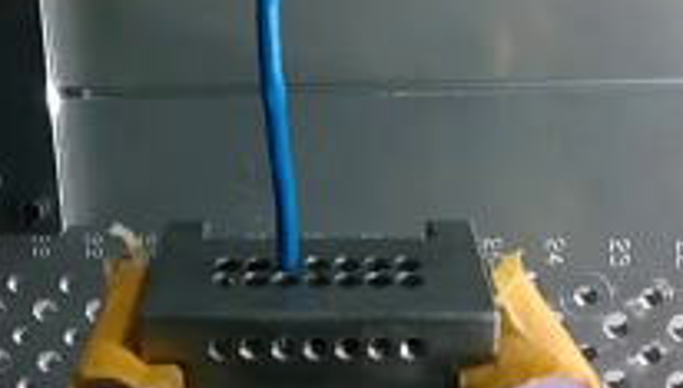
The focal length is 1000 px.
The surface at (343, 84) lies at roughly 32.6 cm from the camera.
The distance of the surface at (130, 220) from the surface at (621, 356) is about 17.2 cm.
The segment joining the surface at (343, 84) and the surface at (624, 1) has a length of 9.1 cm.
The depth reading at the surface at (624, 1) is 30.7 cm.
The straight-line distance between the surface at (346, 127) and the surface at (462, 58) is 4.4 cm.
